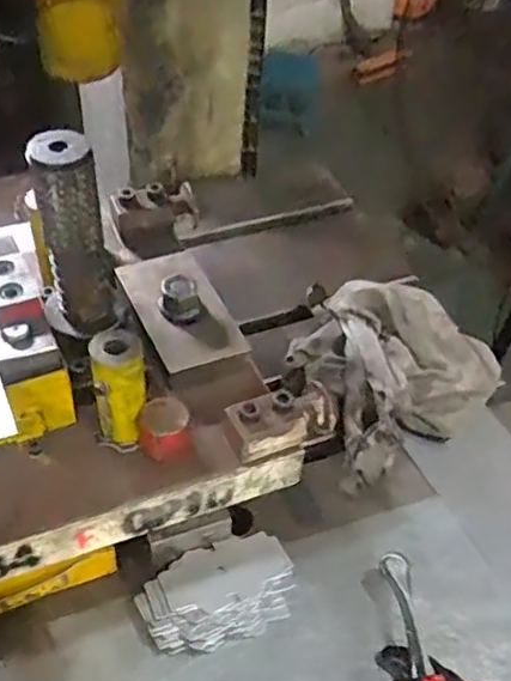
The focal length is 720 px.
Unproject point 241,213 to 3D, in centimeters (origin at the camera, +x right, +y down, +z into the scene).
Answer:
(-2.5, -18.1, 115.2)

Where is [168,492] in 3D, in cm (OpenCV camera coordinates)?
(-7.4, 12.8, 58.4)

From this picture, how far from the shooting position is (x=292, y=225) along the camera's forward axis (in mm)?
1062

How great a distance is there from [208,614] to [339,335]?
384mm

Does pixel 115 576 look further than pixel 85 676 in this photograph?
Yes

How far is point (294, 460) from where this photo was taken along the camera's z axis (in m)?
0.616

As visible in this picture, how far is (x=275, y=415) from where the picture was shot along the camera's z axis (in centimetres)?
58.8

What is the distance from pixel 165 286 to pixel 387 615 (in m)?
0.367

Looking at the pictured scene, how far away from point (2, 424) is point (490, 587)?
1.587 feet

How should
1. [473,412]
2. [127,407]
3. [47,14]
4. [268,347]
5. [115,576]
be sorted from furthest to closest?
1. [268,347]
2. [473,412]
3. [115,576]
4. [127,407]
5. [47,14]

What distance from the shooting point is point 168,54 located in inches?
39.66

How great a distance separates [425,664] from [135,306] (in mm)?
416

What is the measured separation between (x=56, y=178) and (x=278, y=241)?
55.6 cm

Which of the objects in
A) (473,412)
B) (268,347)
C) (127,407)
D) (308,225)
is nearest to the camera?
(127,407)

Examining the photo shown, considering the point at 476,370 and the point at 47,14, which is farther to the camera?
the point at 476,370

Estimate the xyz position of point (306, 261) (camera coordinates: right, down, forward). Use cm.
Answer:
(7.0, -10.3, 106.9)

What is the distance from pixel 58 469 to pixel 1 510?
0.188 ft

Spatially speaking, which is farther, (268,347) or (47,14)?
(268,347)

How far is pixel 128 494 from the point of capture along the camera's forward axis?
0.578 metres

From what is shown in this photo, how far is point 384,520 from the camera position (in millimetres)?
699

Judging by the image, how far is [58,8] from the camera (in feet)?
1.235

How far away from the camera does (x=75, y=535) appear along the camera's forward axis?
550mm

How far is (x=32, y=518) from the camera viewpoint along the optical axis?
0.551 meters
